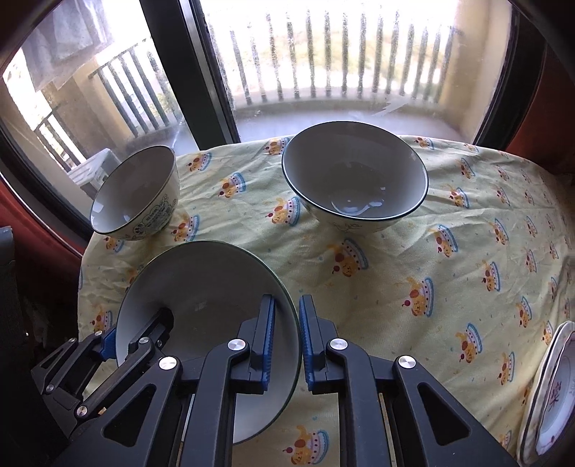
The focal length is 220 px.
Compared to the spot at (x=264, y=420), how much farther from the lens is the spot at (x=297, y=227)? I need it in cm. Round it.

14 cm

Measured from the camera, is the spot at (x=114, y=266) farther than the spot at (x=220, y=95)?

Nope

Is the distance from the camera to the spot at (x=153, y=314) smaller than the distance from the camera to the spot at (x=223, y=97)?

Yep

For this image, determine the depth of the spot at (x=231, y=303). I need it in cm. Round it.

14 cm

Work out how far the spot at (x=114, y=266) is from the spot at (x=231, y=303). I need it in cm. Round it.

20 cm

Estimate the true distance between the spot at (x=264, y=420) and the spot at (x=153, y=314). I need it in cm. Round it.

11 cm

